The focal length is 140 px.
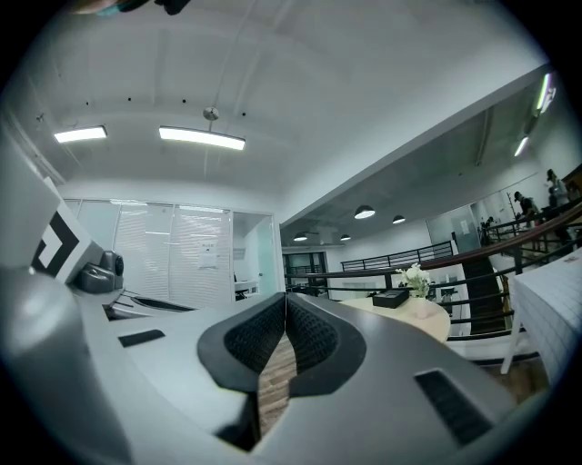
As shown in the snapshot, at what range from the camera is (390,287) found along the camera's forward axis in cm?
115.6

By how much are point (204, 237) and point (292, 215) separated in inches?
66.27

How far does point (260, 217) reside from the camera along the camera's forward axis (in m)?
3.03

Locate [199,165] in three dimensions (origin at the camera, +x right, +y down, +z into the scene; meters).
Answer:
(-1.868, -1.289, 2.421)

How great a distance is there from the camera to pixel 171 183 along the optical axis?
208.6cm

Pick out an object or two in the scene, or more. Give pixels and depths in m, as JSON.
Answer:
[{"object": "black box", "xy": [388, 298], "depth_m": 0.786}]

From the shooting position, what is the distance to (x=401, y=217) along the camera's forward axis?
4.32 meters

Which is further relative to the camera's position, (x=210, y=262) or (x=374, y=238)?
(x=374, y=238)

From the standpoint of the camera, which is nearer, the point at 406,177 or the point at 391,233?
the point at 406,177

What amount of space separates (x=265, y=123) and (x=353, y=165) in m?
1.69

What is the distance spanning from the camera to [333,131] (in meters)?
1.80

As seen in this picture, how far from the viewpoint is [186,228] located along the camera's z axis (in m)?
2.05

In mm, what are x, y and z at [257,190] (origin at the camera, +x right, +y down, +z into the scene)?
(-702, -830, 2950)

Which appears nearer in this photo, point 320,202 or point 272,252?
point 320,202

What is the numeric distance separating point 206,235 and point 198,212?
0.46 m

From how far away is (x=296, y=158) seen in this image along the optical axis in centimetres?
262.6

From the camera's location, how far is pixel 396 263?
4.63 metres

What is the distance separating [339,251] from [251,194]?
18.200 feet
